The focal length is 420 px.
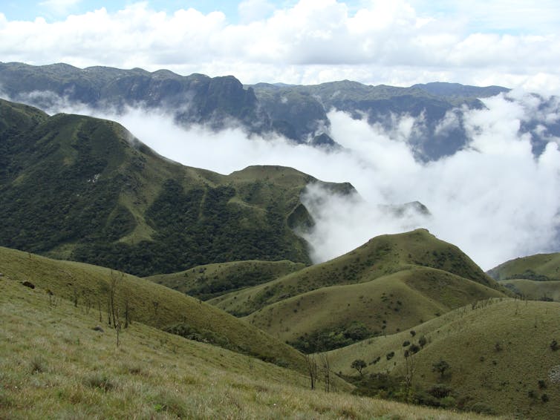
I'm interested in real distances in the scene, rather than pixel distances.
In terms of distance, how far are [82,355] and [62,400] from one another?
9.95m

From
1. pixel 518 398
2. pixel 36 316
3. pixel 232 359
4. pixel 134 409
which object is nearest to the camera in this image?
pixel 134 409

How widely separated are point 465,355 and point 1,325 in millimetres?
67790

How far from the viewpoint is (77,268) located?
73.9 m

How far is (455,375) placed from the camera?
223 ft

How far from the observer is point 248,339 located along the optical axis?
2874 inches

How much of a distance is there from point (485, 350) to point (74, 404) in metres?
71.4

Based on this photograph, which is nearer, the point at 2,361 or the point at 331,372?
the point at 2,361

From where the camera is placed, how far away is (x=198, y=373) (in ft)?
82.0

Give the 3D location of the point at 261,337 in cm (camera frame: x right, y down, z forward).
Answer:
(-339, 2278, 7544)

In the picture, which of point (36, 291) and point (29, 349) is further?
point (36, 291)

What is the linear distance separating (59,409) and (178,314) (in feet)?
209

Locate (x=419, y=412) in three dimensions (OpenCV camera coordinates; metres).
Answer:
(6.48, 9.42, 19.62)

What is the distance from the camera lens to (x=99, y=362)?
2019cm

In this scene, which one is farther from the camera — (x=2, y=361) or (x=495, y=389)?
(x=495, y=389)

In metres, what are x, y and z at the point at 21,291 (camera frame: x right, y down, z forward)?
(-28.42, 8.93, 46.31)

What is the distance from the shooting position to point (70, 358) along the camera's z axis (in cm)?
2023

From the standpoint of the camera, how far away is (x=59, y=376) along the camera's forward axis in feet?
49.3

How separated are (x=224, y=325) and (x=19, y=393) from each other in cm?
6478

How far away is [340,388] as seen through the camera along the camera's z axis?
55281 mm

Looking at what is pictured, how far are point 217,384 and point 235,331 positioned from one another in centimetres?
5547

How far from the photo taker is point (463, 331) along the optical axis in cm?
7706

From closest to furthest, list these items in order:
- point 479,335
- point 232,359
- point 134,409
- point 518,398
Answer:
point 134,409 → point 232,359 → point 518,398 → point 479,335
